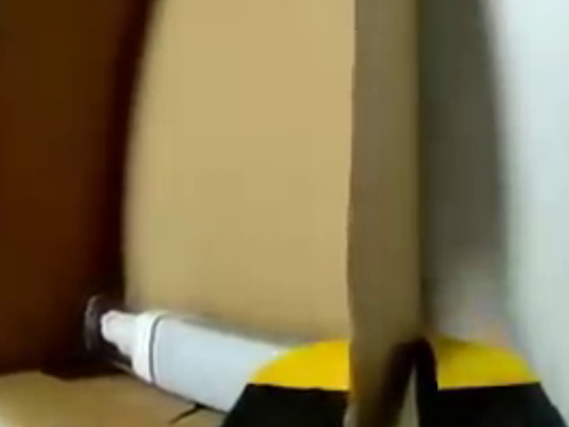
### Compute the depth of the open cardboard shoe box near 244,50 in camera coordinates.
Somewhere near 7 in.

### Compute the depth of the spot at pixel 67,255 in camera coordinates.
Somewhere near 8 in.

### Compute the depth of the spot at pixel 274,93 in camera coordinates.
Somewhere near 7 in.

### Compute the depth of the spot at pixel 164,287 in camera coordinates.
Somewhere near 8 in.

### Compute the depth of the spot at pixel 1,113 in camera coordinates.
Somewhere near 7 in.

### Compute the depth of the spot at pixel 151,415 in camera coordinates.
Somewhere near 6 in.

